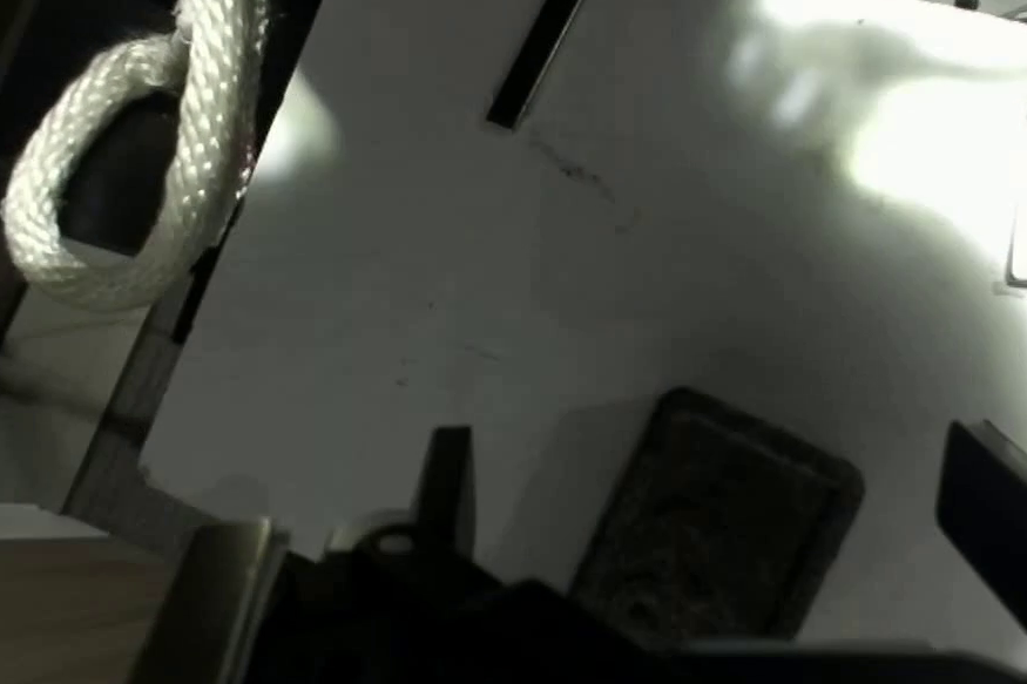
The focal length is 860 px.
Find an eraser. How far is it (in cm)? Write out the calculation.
Pixel: (711, 519)
Edges: (614, 486), (817, 587)
Size in the image = √((817 − 614)² + (587 − 486)²) = 227 px
True size ≈ 5.0 cm
Distance = focal length × true size ÷ size in the image = 860 × 5.0 ÷ 227 = 18.9 cm
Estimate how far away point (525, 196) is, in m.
0.24
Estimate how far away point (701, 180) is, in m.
0.23
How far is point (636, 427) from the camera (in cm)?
22.7
